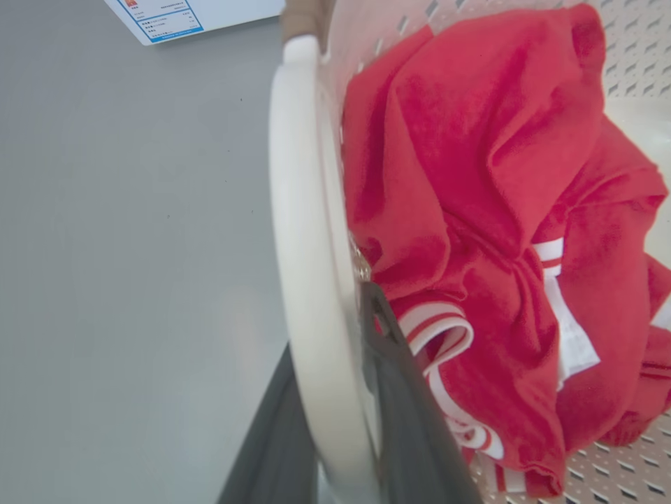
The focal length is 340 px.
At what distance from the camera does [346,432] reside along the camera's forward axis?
0.06 m

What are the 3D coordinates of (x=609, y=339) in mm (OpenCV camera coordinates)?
(113, 36, 134)

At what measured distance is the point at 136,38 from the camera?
9.08 inches

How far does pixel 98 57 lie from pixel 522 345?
1.021 feet

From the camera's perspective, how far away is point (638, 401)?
0.475ft

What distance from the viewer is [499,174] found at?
0.12 metres

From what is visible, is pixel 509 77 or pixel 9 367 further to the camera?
pixel 9 367

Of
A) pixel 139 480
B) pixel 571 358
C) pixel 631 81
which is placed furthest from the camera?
pixel 139 480

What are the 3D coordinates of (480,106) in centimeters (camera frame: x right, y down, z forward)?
(5.4, -5.4, 12.3)

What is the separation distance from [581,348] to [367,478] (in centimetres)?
12.2

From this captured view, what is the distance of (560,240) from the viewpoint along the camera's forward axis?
5.66 inches

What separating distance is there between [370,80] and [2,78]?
0.923 ft

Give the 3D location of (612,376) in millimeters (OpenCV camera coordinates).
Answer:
(115, 52, 135)

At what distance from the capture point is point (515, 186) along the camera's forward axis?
0.12 m

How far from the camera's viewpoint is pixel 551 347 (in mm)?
134

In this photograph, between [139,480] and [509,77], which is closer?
[509,77]

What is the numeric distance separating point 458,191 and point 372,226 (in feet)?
0.14

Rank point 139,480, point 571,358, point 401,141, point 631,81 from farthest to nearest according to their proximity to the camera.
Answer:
point 139,480 > point 631,81 > point 571,358 > point 401,141

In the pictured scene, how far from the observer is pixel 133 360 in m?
0.23

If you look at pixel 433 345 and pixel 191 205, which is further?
pixel 191 205

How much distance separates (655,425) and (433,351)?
140mm

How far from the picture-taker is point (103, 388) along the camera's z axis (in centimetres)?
22.9

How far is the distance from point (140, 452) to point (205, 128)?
0.22m
